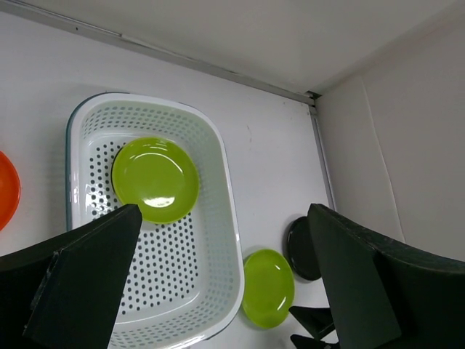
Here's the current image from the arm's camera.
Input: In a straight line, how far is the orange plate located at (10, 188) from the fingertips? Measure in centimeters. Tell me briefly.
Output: It's 35.7 centimetres.
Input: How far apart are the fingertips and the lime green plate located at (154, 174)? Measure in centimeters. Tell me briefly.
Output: 35.3 centimetres from the fingertips.
